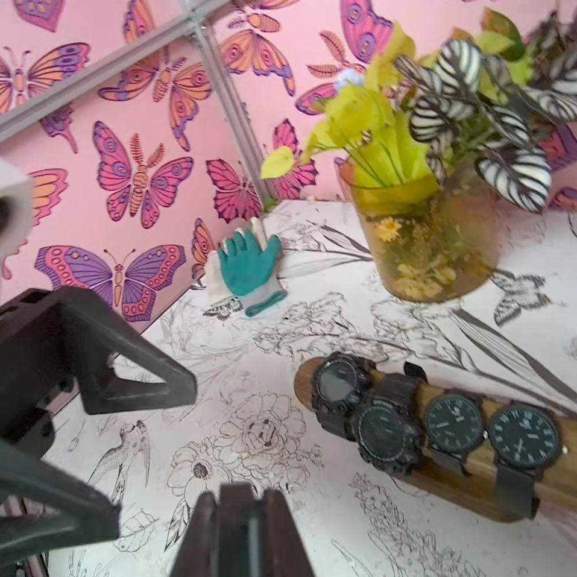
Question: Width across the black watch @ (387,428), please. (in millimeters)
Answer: 50

